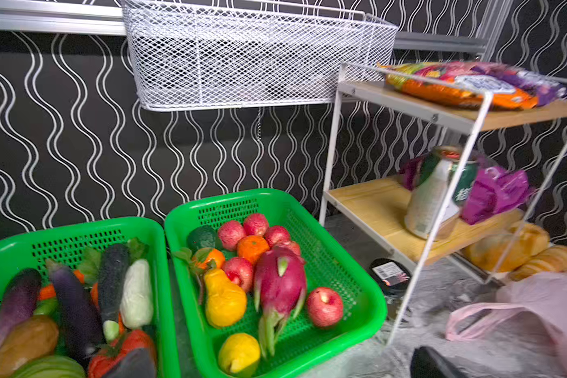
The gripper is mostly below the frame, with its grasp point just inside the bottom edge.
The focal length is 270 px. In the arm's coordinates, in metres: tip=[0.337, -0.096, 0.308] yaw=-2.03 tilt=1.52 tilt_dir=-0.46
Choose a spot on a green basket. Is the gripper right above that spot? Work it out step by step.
Green basket: pixel (299, 343)
Going straight down, the gripper lands: below the picture
Gap right in the picture: about 0.044 m
Gap up in the picture: about 0.213 m
Picture right, in the arm's axes = (cos(yaw), sin(yaw)) = (cos(-2.03), sin(-2.03)) = (-0.443, -0.896)
Picture up, in the arm's axes = (-sin(yaw), cos(yaw)) = (0.896, -0.443)
Move = gap right * picture right + gap up * picture up = 0.044 * (-0.443, -0.896) + 0.213 * (0.896, -0.443) = (0.171, -0.134) m
Target = tip + move = (0.337, -0.096) + (0.171, -0.134) = (0.508, -0.230) m
Length of the move = sqrt(0.171^2 + (-0.134)^2) = 0.217 m
Lined up (within 0.02 m)? 0.217 >= 0.02, so no
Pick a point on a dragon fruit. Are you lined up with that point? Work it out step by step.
Dragon fruit: pixel (280, 275)
Going straight down, the gripper lands: below the picture
Gap right in the picture: about 0.010 m
Gap up in the picture: about 0.259 m
Picture right, in the arm's axes = (cos(yaw), sin(yaw)) = (cos(-2.03), sin(-2.03)) = (-0.443, -0.896)
Picture up, in the arm's axes = (-sin(yaw), cos(yaw)) = (0.896, -0.443)
Move = gap right * picture right + gap up * picture up = 0.010 * (-0.443, -0.896) + 0.259 * (0.896, -0.443) = (0.228, -0.124) m
Target = tip + move = (0.337, -0.096) + (0.228, -0.124) = (0.565, -0.220) m
Length of the move = sqrt(0.228^2 + (-0.124)^2) = 0.260 m
Lined up (within 0.02 m)? 0.260 >= 0.02, so no
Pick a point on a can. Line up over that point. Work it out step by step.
Can: pixel (437, 169)
Going straight down, the gripper lands: below the picture
Gap right in the picture: about 0.200 m
Gap up in the picture: about 0.264 m
Picture right, in the arm's axes = (cos(yaw), sin(yaw)) = (cos(-2.03), sin(-2.03)) = (-0.443, -0.896)
Picture up, in the arm's axes = (-sin(yaw), cos(yaw)) = (0.896, -0.443)
Move = gap right * picture right + gap up * picture up = 0.200 * (-0.443, -0.896) + 0.264 * (0.896, -0.443) = (0.148, -0.296) m
Target = tip + move = (0.337, -0.096) + (0.148, -0.296) = (0.485, -0.392) m
Length of the move = sqrt(0.148^2 + (-0.296)^2) = 0.331 m
Lined up before moving (within 0.02 m)? 0.331 >= 0.02, so no
